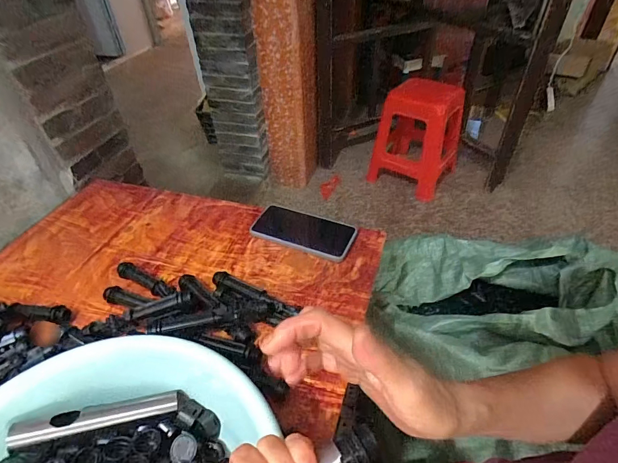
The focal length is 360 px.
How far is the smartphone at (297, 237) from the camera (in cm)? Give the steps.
Edges: (257, 218), (352, 246)
True span across the line of sight ≈ 15.9 cm
Span in pixels = √((352 - 257)² + (246 - 218)²) = 99 px
Distance from the camera = focal length · true span / span in pixels = 360 · 15.9 / 99 = 57.8 cm
